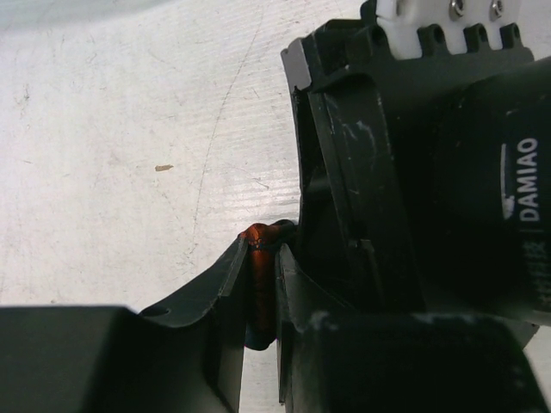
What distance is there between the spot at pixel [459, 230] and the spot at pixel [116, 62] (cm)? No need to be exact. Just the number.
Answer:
23
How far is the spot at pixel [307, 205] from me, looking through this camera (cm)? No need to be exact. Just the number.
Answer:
11
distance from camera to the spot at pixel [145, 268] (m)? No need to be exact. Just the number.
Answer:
0.21
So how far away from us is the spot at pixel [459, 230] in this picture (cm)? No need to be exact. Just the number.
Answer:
6
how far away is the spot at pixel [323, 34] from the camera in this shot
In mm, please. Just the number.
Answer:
65
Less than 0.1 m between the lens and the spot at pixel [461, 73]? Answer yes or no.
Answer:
Yes.
